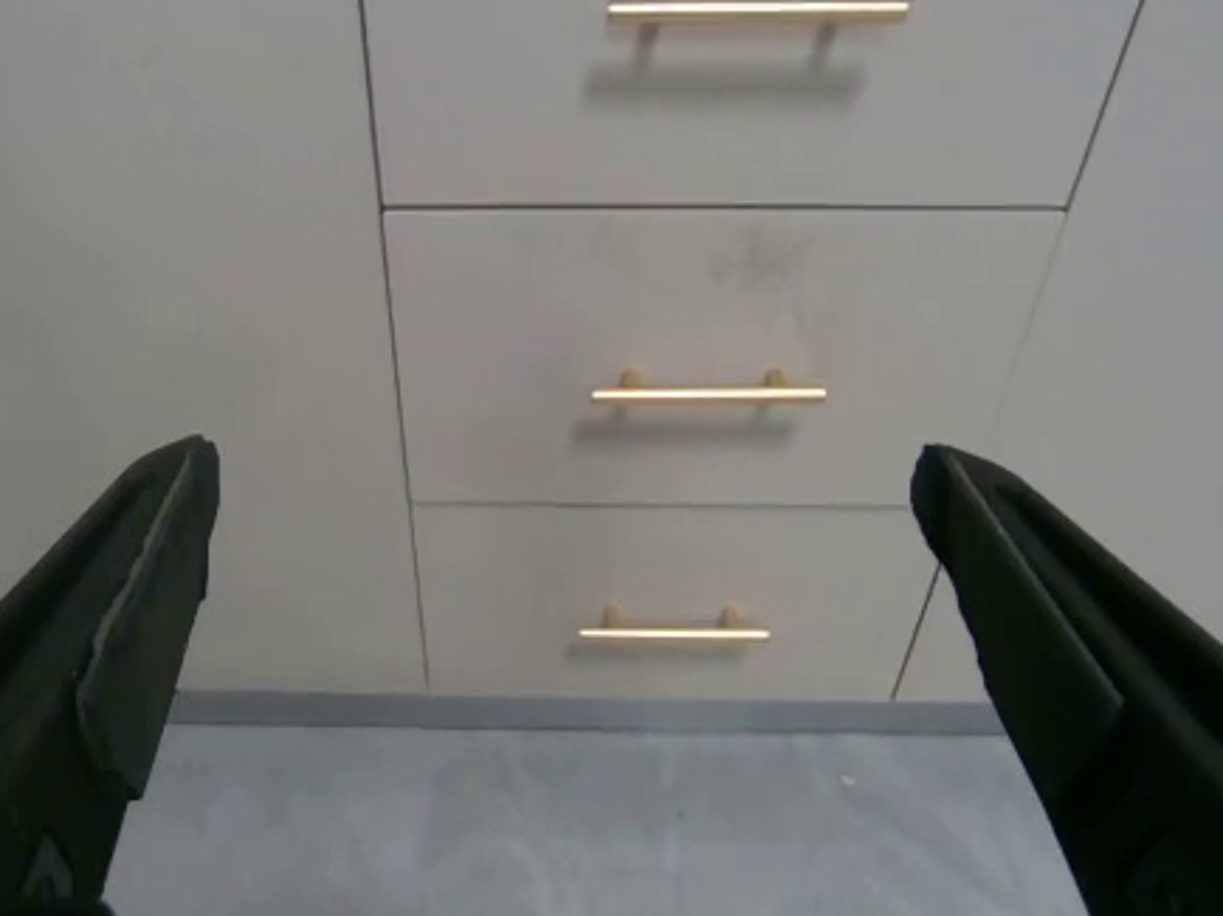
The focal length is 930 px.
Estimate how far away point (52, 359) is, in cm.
63.7
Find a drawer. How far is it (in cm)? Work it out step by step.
Location: (545, 108)
Endpoints: (376, 95), (1103, 95)
Size in the image = 1103 - 376 = 727 px
Physical size ≈ 40.5 cm
Distance = focal length × physical size / size in the image = 930 × 40.5 / 727 = 51.8 cm
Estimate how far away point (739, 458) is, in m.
0.675
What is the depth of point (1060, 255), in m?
0.570
